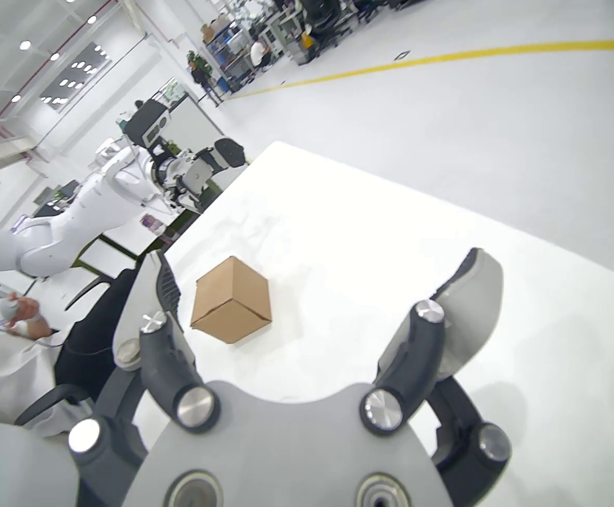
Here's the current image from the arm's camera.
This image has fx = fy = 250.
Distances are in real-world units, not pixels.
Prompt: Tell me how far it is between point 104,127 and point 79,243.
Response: 5.77 meters

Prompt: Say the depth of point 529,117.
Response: 0.98 meters

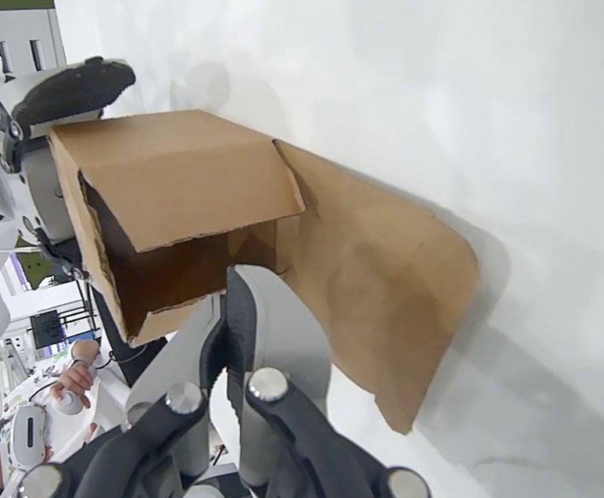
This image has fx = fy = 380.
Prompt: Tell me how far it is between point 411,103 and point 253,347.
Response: 0.08 meters

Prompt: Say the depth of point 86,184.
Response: 0.13 meters

